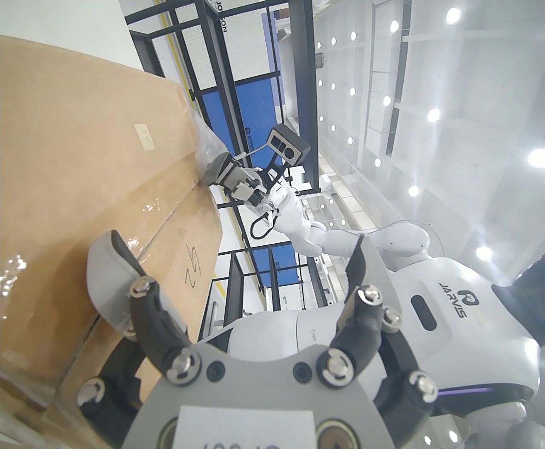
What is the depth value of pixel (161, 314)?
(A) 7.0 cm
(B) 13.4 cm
A
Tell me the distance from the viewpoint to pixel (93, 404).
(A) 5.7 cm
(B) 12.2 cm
A
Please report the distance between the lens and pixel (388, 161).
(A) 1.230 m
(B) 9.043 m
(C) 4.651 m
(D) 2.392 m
C
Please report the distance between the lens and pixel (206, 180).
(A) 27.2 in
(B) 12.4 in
B
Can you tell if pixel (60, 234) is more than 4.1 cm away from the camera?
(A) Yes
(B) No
A
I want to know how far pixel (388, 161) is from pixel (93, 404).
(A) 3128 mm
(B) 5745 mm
B
